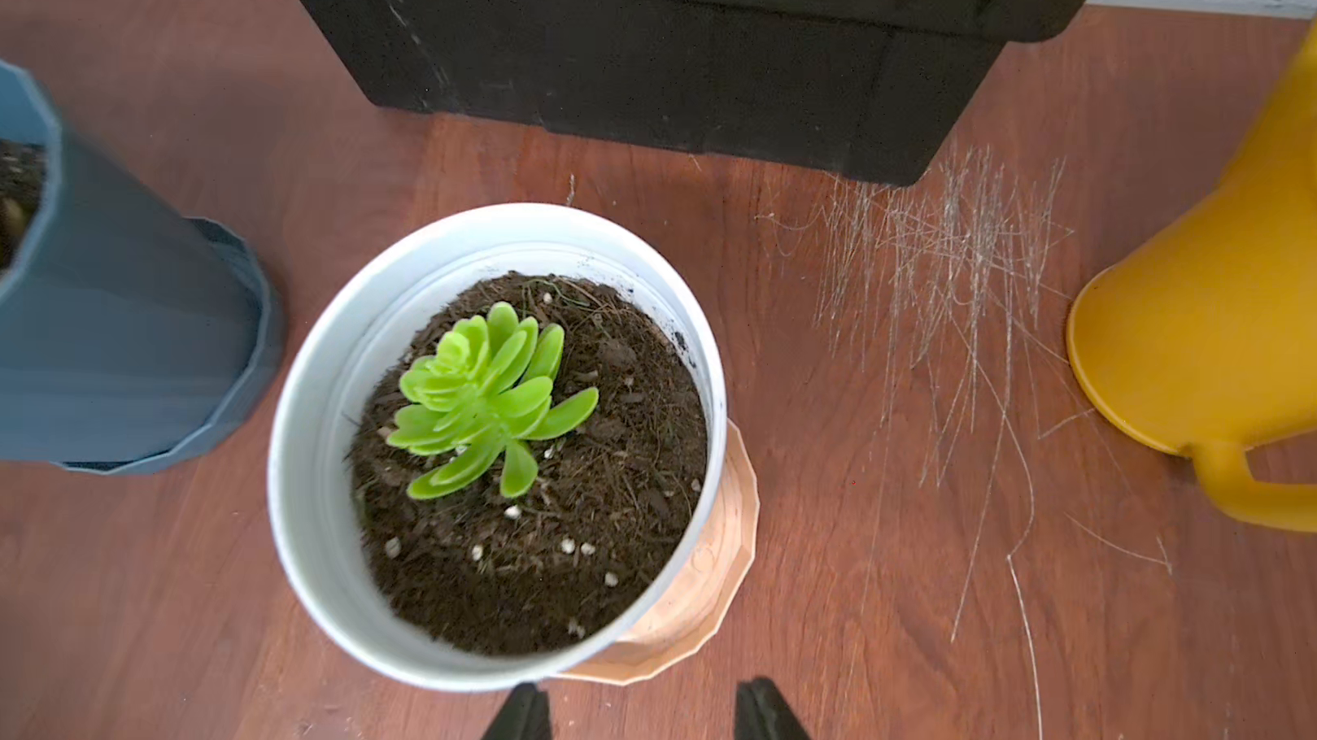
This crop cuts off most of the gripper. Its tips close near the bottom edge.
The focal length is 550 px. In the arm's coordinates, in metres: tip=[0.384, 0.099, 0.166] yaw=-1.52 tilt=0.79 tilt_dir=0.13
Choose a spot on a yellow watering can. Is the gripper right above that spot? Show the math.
Yellow watering can: at (1272, 324)
Spot straight below the gripper: (674, 649)
Error right in the picture ~ 0.200 m
Error up in the picture ~ 0.101 m
Picture right, in the arm's axes = (cos(yaw), sin(yaw)) = (cos(-1.52), sin(-1.52)) = (0.051, -0.999)
Picture up, in the arm's axes = (-sin(yaw), cos(yaw)) = (0.999, 0.051)
Move = error right * picture right + error up * picture up = 0.200 * (0.051, -0.999) + 0.101 * (0.999, 0.051) = (0.111, -0.195) m
New position = tip + move = (0.384, 0.099) + (0.111, -0.195) = (0.495, -0.096) m
Length of the move = sqrt(0.111**2 + (-0.195)**2) = 0.224 m
Lined up (within 0.02 m)? 0.224 >= 0.02, so no
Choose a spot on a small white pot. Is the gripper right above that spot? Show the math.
Small white pot: at (540, 240)
Spot straight below the gripper: (674, 649)
Error right in the picture ~ -0.041 m
Error up in the picture ~ 0.121 m
Picture right, in the arm's axes = (cos(yaw), sin(yaw)) = (cos(-1.52), sin(-1.52)) = (0.051, -0.999)
Picture up, in the arm's axes = (-sin(yaw), cos(yaw)) = (0.999, 0.051)
Move = error right * picture right + error up * picture up = -0.041 * (0.051, -0.999) + 0.121 * (0.999, 0.051) = (0.119, 0.047) m
New position = tip + move = (0.384, 0.099) + (0.119, 0.047) = (0.503, 0.146) m
Length of the move = sqrt(0.119**2 + 0.047**2) = 0.128 m
Lined up (within 0.02 m)? 0.128 >= 0.02, so no
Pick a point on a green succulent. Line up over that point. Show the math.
Green succulent: at (481, 389)
Spot straight below the gripper: (674, 649)
Error right in the picture ~ -0.054 m
Error up in the picture ~ 0.073 m
Picture right, in the arm's axes = (cos(yaw), sin(yaw)) = (cos(-1.52), sin(-1.52)) = (0.051, -0.999)
Picture up, in the arm's axes = (-sin(yaw), cos(yaw)) = (0.999, 0.051)
Move = error right * picture right + error up * picture up = -0.054 * (0.051, -0.999) + 0.073 * (0.999, 0.051) = (0.070, 0.058) m
New position = tip + move = (0.384, 0.099) + (0.070, 0.058) = (0.454, 0.157) m
Length of the move = sqrt(0.070**2 + 0.058**2) = 0.091 m
Lined up already (within 0.02 m)? 0.091 >= 0.02, so no
